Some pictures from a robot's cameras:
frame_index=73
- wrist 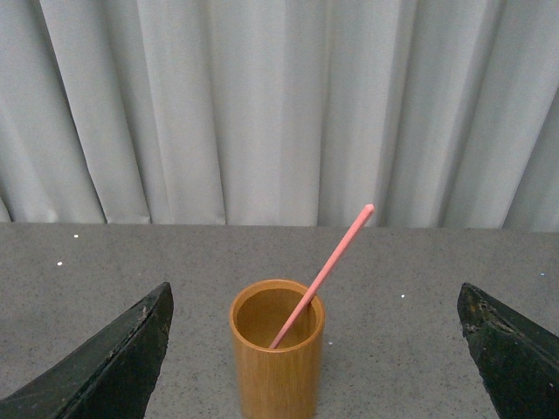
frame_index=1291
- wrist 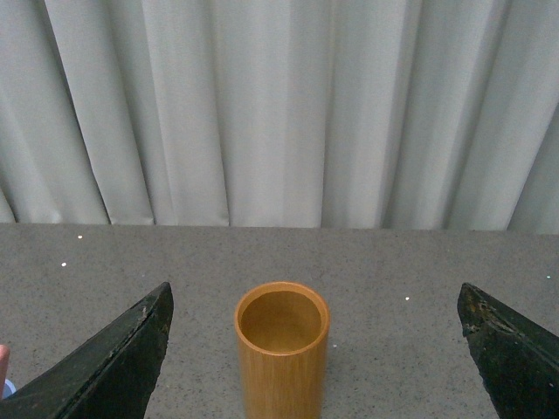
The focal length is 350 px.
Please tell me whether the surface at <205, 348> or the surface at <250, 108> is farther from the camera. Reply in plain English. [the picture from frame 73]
Comparing the surface at <205, 348> with the surface at <250, 108>, the object at greater depth is the surface at <250, 108>.
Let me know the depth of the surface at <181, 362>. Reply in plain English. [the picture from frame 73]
The surface at <181, 362> is at a depth of 0.40 m.
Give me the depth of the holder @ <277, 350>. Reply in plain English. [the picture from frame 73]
Seen from the camera, the holder @ <277, 350> lies at a depth of 0.26 m.
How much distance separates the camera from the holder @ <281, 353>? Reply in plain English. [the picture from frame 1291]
In camera coordinates, the holder @ <281, 353> has a depth of 0.26 m.
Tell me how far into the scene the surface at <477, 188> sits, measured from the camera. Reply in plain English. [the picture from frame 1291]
The z-distance from the camera to the surface at <477, 188> is 0.65 m.
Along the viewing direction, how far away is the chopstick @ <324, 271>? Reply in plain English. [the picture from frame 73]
By my estimate, the chopstick @ <324, 271> is 0.29 m from the camera.
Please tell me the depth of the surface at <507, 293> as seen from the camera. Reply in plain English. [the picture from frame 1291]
In camera coordinates, the surface at <507, 293> has a depth of 0.49 m.
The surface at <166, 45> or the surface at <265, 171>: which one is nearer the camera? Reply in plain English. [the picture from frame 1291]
When the surface at <166, 45> and the surface at <265, 171> are compared by distance to the camera, the closer is the surface at <166, 45>.
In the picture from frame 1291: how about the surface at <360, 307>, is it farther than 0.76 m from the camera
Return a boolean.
false
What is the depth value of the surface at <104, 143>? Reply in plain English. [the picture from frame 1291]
In camera coordinates, the surface at <104, 143> has a depth of 0.55 m.
